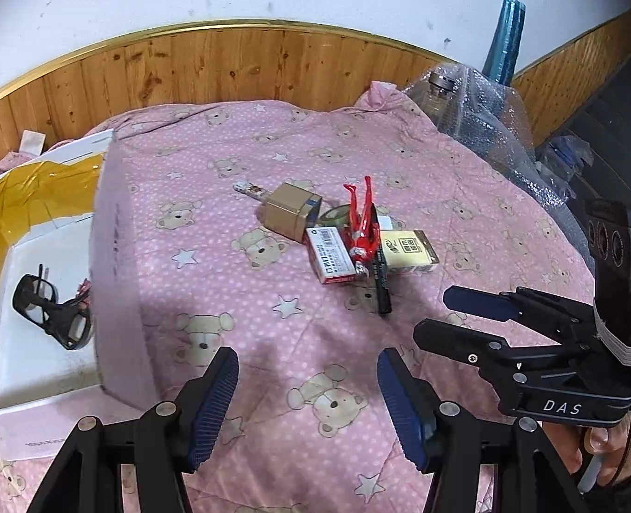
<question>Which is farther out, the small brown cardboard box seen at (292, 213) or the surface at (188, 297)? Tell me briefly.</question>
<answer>The small brown cardboard box seen at (292, 213) is farther.</answer>
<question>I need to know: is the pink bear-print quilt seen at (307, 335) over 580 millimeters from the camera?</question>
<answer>No</answer>
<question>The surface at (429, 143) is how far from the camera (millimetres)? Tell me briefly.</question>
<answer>628 millimeters from the camera.</answer>
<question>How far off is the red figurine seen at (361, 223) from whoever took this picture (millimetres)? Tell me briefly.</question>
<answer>320 millimeters, roughly.</answer>
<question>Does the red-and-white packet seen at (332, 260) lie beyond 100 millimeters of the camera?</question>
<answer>Yes</answer>
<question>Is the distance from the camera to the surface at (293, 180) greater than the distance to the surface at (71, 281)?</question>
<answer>Yes</answer>
